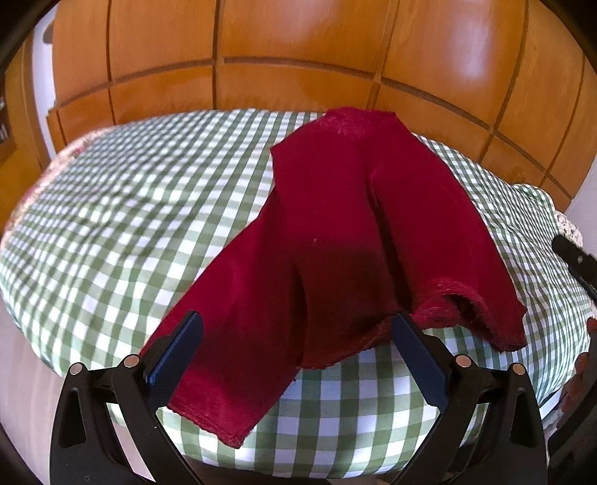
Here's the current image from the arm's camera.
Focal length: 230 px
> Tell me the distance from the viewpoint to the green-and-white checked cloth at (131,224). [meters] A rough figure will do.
The green-and-white checked cloth at (131,224) sits about 0.21 m away.
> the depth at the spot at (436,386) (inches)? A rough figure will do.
Close to 2 in.
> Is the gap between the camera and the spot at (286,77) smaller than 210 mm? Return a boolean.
false
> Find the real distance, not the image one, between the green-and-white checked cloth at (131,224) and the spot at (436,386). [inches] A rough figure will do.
Roughly 12 in in a straight line.
